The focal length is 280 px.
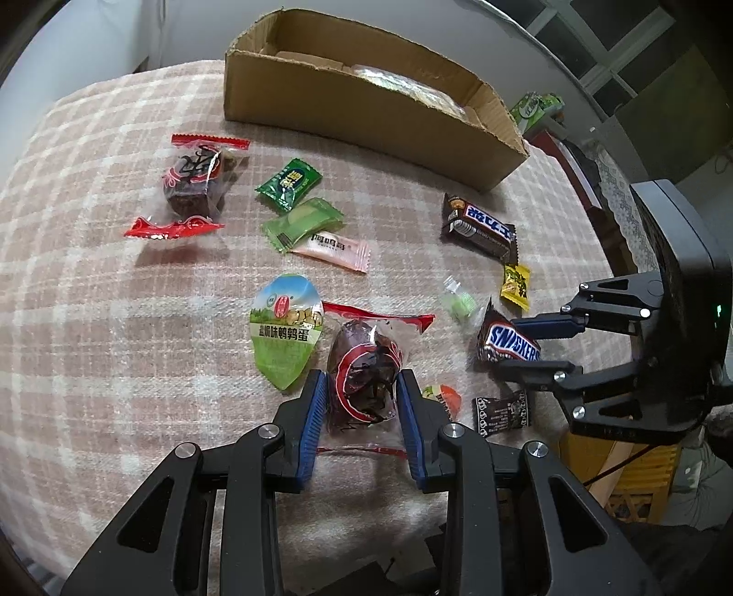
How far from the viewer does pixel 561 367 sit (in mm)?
132

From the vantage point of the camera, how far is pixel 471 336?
17.7 cm

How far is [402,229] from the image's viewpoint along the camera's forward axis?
0.19 meters

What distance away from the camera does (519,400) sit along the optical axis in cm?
16.6

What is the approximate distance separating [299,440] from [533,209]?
335mm

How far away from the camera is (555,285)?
0.24 metres

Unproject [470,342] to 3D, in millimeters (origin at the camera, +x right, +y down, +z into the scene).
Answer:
(72, 24, 175)

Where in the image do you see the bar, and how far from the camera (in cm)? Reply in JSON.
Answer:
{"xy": [511, 339], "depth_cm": 16.3}

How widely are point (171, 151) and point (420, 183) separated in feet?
0.63

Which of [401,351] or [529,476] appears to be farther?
[401,351]

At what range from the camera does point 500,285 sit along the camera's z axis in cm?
20.4

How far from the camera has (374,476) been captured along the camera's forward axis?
0.13 metres

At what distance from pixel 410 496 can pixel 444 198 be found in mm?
216

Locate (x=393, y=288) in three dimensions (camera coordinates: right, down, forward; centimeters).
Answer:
(1.9, -1.0, 16.6)

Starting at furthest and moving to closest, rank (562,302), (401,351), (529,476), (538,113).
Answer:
(538,113) → (562,302) → (401,351) → (529,476)

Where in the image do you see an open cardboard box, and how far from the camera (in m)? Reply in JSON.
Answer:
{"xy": [367, 110], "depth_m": 0.162}

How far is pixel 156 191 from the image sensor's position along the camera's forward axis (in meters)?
0.13

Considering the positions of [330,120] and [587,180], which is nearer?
[330,120]

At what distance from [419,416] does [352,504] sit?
0.246 feet

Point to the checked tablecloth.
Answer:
[115, 321]

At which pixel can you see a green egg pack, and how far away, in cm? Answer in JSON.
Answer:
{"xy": [284, 335], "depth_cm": 11.8}
